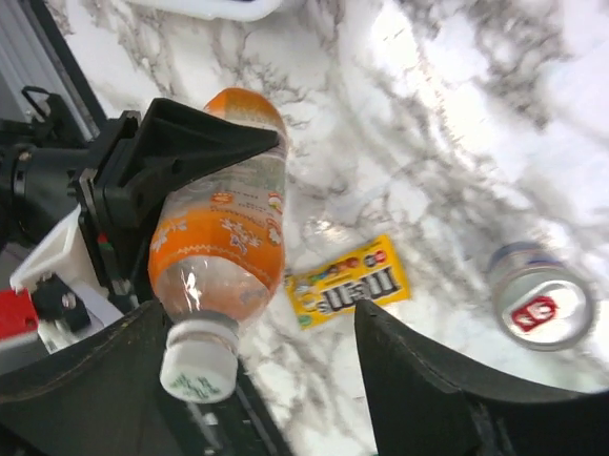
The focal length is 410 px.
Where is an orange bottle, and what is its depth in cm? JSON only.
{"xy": [217, 246], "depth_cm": 18.4}
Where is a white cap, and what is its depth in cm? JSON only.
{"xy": [199, 370], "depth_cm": 15.8}
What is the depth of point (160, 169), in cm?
20.5
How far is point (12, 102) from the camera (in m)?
0.611
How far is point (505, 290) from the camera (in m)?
0.246
